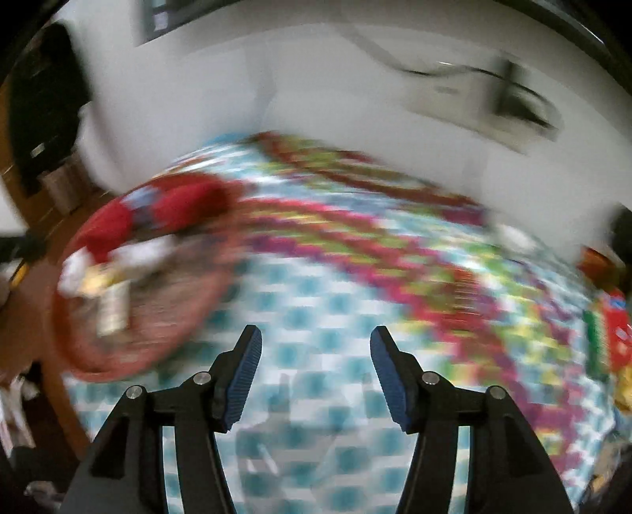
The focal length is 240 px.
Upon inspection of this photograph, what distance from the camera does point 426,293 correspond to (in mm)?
220

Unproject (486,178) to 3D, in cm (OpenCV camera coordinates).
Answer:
(25.6, -13.5, 28.1)

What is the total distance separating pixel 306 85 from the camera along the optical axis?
31.0cm

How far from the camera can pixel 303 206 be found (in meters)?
0.301

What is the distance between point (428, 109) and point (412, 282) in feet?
0.792

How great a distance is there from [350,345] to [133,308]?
227mm

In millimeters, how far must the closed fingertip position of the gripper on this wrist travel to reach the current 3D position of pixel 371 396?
82

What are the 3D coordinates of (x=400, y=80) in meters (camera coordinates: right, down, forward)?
(0.116, -0.256, 0.244)

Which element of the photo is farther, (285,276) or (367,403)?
(285,276)

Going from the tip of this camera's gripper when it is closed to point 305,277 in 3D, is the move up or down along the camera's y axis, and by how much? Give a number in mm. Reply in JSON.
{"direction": "up", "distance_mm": 28}

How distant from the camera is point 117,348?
177mm

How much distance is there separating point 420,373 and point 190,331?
0.638ft

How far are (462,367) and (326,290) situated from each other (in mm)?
145

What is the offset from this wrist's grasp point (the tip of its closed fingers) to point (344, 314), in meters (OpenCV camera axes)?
(0.024, 0.004, 0.080)

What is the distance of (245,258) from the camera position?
0.250m

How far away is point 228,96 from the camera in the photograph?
37.3cm

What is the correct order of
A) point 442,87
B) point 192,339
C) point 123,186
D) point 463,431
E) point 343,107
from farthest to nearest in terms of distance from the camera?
point 123,186 → point 343,107 → point 442,87 → point 192,339 → point 463,431

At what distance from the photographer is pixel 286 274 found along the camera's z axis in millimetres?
236

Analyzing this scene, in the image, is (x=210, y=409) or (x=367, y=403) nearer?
(x=210, y=409)

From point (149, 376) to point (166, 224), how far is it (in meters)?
0.174

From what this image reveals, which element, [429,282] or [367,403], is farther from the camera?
[429,282]

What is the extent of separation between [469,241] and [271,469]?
0.317m

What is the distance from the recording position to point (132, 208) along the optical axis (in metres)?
0.237

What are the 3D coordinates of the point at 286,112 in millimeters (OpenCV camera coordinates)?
(-50, -271, 362)

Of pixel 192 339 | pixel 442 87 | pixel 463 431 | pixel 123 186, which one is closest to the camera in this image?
pixel 463 431

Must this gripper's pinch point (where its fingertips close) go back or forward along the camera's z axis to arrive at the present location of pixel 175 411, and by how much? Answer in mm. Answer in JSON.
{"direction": "back", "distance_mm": 70}

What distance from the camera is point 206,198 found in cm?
23.7
